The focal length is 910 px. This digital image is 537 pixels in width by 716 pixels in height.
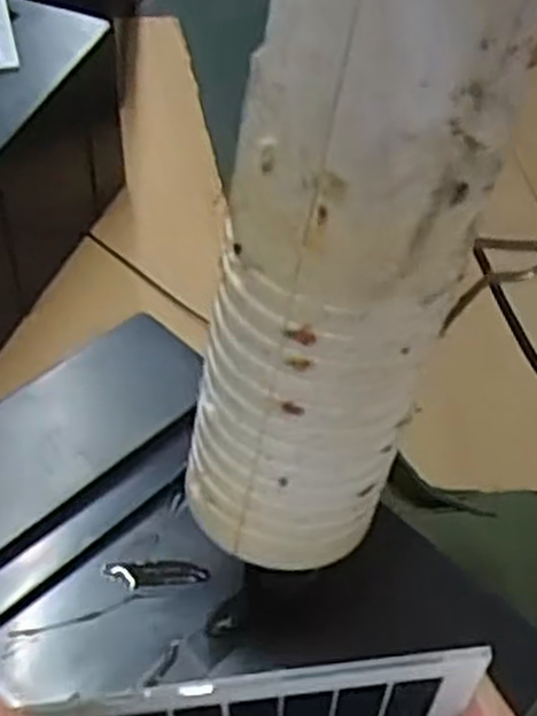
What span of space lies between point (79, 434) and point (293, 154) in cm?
12.0

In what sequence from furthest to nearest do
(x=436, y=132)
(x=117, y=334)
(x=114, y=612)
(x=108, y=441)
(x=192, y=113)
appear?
(x=192, y=113) → (x=117, y=334) → (x=108, y=441) → (x=114, y=612) → (x=436, y=132)

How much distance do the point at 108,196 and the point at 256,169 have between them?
0.276 metres

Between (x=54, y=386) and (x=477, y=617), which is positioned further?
(x=54, y=386)

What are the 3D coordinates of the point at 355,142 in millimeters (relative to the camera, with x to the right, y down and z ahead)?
(11, -28, 119)

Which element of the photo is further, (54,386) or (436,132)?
(54,386)

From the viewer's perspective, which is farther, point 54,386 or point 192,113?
point 192,113

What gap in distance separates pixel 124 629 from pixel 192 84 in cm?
32.1

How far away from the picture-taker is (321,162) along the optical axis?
4.82 inches

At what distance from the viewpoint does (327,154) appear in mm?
121

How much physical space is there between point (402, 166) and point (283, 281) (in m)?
0.025

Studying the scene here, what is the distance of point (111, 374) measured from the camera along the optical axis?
0.237 metres

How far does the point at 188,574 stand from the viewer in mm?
210

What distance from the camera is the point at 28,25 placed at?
0.337 meters

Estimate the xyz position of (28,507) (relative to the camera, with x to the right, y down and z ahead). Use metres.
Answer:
(-0.056, 0.035, 0.207)

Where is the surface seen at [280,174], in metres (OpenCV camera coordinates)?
(0.001, -0.025, 0.127)

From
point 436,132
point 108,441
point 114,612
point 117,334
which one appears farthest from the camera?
point 117,334

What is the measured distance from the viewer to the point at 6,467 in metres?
0.213

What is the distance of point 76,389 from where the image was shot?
231 millimetres

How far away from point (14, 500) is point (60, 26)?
0.205 meters

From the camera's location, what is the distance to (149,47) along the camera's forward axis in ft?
1.569

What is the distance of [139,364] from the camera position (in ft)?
0.787

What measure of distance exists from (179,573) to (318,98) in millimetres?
127
